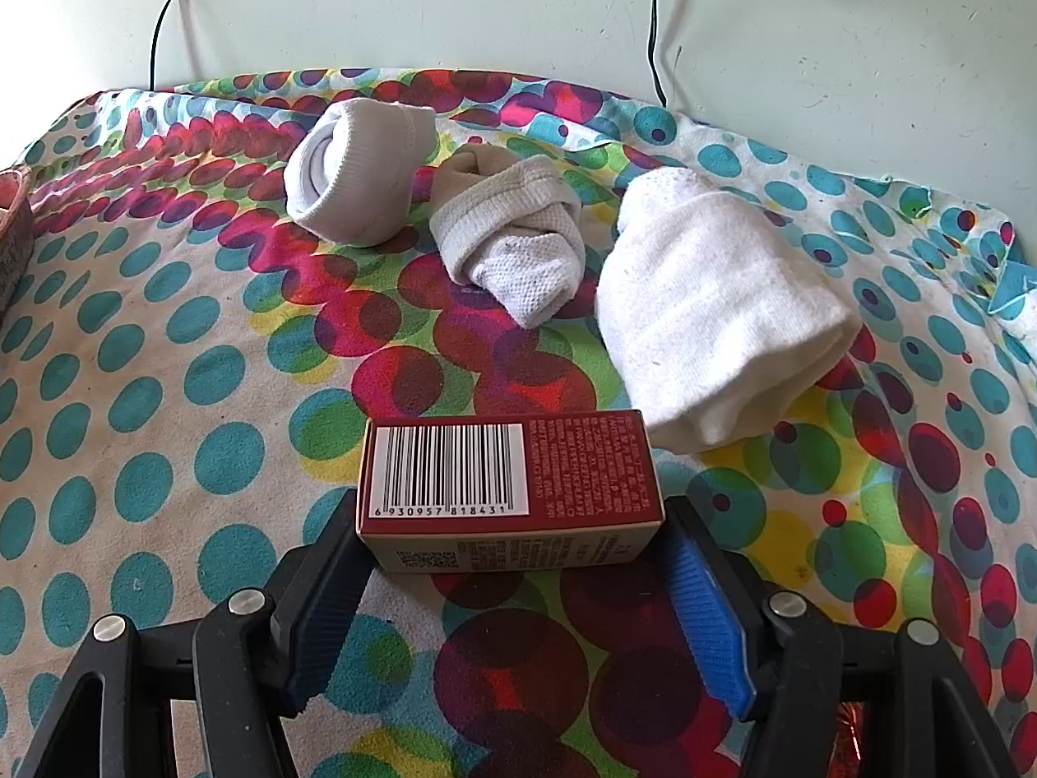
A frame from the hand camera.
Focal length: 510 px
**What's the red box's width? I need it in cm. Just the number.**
3.5

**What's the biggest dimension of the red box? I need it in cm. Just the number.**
6.2

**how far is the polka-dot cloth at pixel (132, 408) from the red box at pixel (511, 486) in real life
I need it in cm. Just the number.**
14.0

